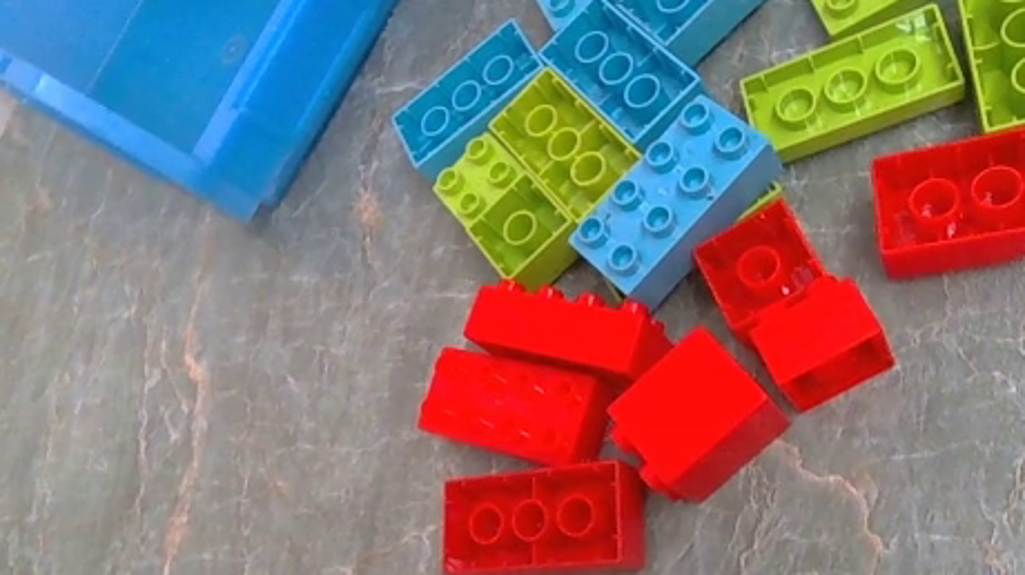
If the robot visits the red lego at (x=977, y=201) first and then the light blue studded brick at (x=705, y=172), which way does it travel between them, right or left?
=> left
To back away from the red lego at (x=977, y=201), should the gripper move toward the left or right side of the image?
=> left
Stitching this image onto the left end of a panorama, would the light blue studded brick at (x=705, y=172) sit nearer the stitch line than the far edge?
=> yes
